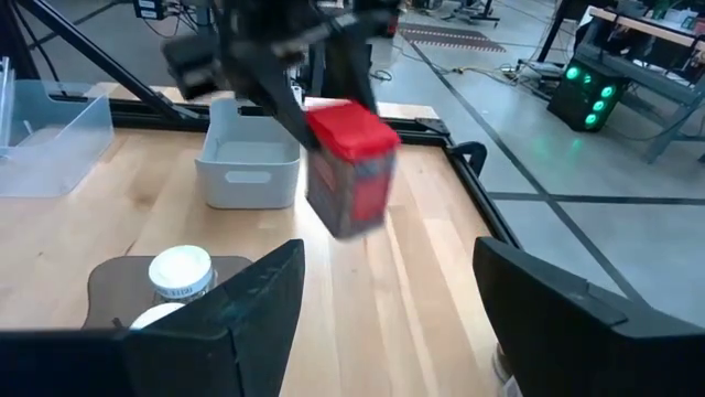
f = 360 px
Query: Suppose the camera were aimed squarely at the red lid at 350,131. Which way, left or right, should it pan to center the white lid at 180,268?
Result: left
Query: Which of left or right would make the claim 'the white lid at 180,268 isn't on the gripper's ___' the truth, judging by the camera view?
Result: right
